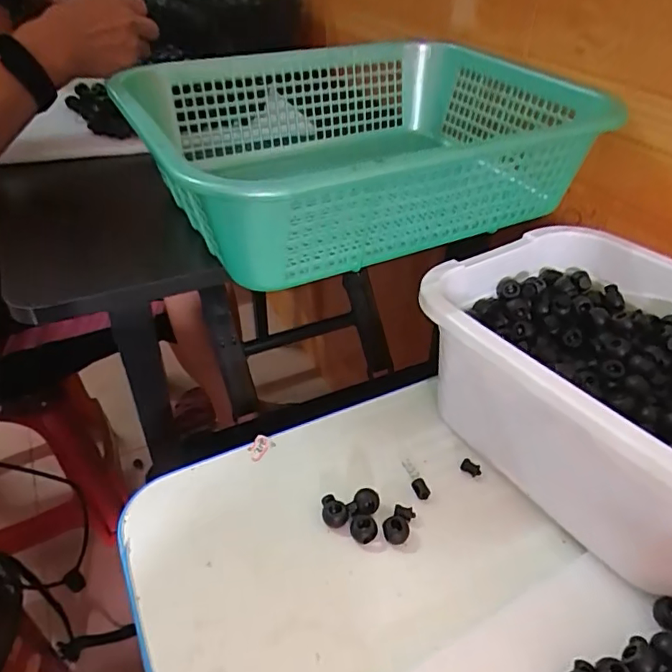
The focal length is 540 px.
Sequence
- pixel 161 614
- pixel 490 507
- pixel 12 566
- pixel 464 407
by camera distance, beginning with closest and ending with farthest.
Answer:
pixel 161 614, pixel 490 507, pixel 464 407, pixel 12 566

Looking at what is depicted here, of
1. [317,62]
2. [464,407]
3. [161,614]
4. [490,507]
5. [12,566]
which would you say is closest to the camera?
[161,614]

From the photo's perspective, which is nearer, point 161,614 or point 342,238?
point 161,614

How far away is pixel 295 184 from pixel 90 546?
946mm

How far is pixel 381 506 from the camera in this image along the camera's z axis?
0.370 m

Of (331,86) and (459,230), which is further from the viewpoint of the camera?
(331,86)

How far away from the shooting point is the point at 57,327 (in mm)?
744

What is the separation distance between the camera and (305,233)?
363 millimetres

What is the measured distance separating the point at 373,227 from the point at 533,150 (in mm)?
145

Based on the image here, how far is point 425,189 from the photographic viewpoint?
0.389 metres

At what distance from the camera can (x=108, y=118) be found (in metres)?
0.649

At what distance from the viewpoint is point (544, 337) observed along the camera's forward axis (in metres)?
0.416

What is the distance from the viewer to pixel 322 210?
0.355 metres

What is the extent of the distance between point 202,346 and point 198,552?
61.1cm

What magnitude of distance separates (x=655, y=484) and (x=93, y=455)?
3.314 feet

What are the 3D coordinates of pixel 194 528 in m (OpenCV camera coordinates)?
(-0.095, 0.129, 0.363)

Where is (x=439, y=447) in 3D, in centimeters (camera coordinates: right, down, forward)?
(8.1, 8.7, 42.2)

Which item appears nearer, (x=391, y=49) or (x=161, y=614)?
(x=161, y=614)

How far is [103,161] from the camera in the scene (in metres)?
0.600

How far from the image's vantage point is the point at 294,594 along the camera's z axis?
33.0cm

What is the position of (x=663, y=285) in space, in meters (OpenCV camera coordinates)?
(0.253, -0.039, 0.416)

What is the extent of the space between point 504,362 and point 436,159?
0.487ft

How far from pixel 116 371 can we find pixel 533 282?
102.6cm
